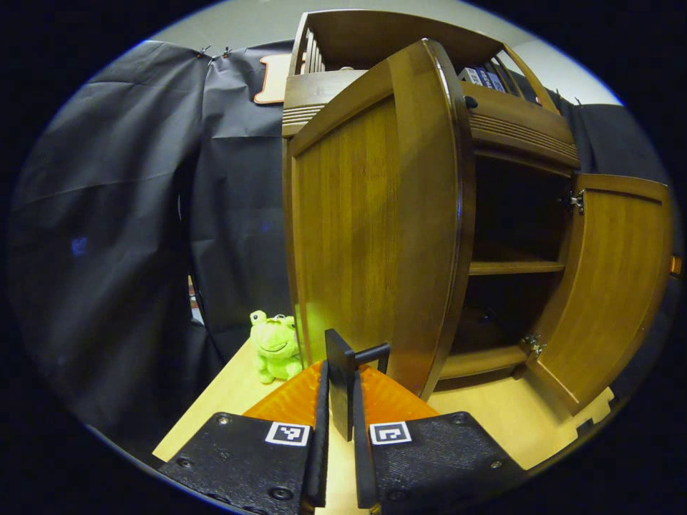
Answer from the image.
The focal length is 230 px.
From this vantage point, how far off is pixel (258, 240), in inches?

It's about 27.1 in away.

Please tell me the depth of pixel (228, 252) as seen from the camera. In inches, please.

25.1 in.

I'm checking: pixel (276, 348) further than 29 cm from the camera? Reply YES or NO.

YES

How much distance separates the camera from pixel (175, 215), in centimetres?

Its depth is about 50.3 cm.

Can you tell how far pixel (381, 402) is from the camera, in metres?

Approximately 0.080 m.

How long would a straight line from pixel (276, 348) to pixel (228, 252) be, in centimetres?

roughly 39.9 cm

